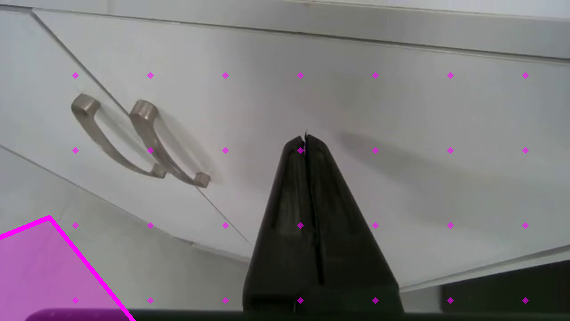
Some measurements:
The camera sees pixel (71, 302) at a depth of 731 mm.
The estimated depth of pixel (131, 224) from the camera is 841 mm.
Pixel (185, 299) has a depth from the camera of 742 mm.
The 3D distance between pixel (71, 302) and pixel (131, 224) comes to 229 mm.
